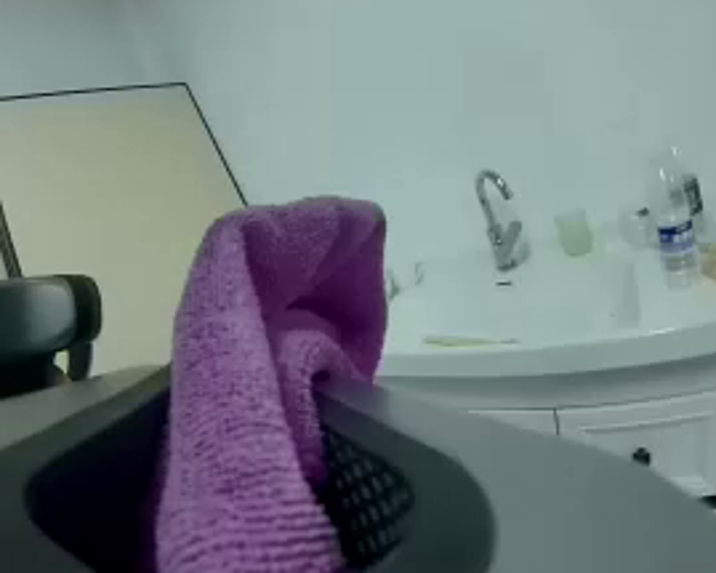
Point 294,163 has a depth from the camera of 55.7 inches.
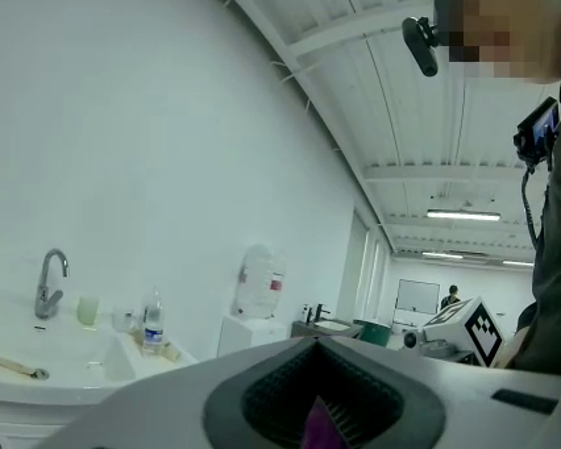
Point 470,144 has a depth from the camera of 62.7 inches.
